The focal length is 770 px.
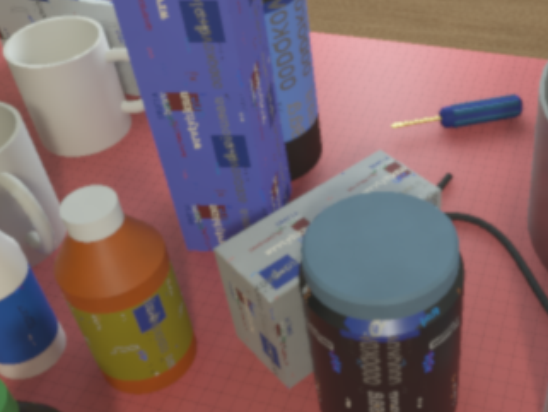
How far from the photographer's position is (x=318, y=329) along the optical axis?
14.76 inches

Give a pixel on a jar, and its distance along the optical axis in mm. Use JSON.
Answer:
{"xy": [383, 320], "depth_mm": 350}

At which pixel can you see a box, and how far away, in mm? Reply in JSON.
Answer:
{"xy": [205, 82], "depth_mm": 469}

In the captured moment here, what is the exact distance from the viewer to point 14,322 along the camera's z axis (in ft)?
1.573

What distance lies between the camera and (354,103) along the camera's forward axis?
0.687 m

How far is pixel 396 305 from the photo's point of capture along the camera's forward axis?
0.343 metres

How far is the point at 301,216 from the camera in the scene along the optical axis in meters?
0.465

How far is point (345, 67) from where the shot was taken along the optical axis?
732 mm

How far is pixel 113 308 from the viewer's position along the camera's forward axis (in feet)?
1.424
